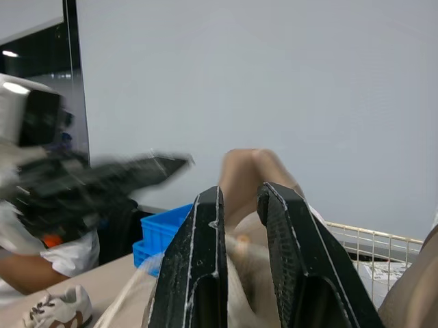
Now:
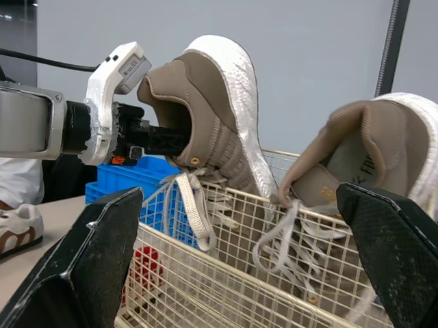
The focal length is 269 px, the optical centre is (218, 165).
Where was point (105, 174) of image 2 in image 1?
[150, 233]
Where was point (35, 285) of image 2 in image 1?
on the gripper
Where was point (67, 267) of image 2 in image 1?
on the gripper
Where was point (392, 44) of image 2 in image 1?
out of view
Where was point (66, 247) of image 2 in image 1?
on the gripper
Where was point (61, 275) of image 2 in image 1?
on the gripper
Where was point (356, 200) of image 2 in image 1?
on the gripper
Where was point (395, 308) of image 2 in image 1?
on the gripper
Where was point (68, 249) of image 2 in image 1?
on the gripper
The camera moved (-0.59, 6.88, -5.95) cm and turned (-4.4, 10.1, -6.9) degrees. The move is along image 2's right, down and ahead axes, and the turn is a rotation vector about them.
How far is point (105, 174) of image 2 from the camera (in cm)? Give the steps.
Same point in image 1: (150, 233)
Lens distortion: small
Without the rotation = (150, 233) rotated by (4.4, -10.1, 6.9) degrees = (91, 203)
Shift in y = 203 - 174 = 29 px
Pixels from centre = 203 - 165 = 38 px
Depth = (focal length × move down - pixels from centre × move ahead) / shift = (269 × 6.88 - 38 × (-5.95)) / 29 = (1850.72 - (-226.1)) / 29 = 2076.82 / 29 = 71.6 cm
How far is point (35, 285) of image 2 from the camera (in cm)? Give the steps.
Same point in image 1: it moves with the camera, so can't triangulate
Depth by eye ≈ 5.5 cm
